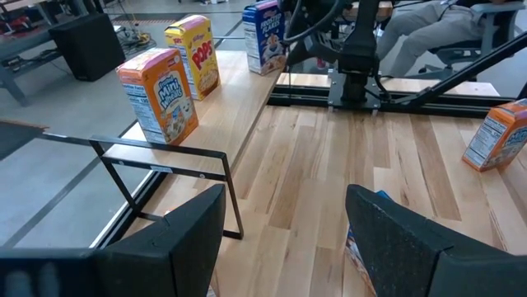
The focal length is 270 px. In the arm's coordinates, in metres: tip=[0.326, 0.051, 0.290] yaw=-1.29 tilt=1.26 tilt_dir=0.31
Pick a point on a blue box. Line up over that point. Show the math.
Blue box: at (262, 16)
Going straight down, the gripper lands: below the image
Error right in the image: about -0.020 m
Error up in the image: about 0.443 m
Image right, in the arm's axes = (cos(yaw), sin(yaw)) = (cos(-1.29), sin(-1.29)) = (0.277, -0.961)
Image up, in the arm's axes = (-sin(yaw), cos(yaw)) = (0.961, 0.277)
Move = error right * image right + error up * image up = -0.020 * (0.277, -0.961) + 0.443 * (0.961, 0.277) = (0.420, 0.142) m
Goal = tip + move = (0.326, 0.051) + (0.420, 0.142) = (0.746, 0.193) m
Length of the move = sqrt(0.420^2 + 0.142^2) = 0.443 m
Lined up already (within 0.02 m)? 0.443 >= 0.02, so no
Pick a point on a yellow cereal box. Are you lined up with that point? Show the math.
Yellow cereal box: at (189, 33)
Going straight down, the gripper lands: below the image
Error right in the image: about -0.134 m
Error up in the image: about 0.370 m
Image right, in the arm's axes = (cos(yaw), sin(yaw)) = (cos(-1.29), sin(-1.29)) = (0.277, -0.961)
Image up, in the arm's axes = (-sin(yaw), cos(yaw)) = (0.961, 0.277)
Move = error right * image right + error up * image up = -0.134 * (0.277, -0.961) + 0.370 * (0.961, 0.277) = (0.318, 0.231) m
Goal = tip + move = (0.326, 0.051) + (0.318, 0.231) = (0.644, 0.282) m
Length of the move = sqrt(0.318^2 + 0.231^2) = 0.393 m
Lined up (within 0.02 m)? 0.393 >= 0.02, so no
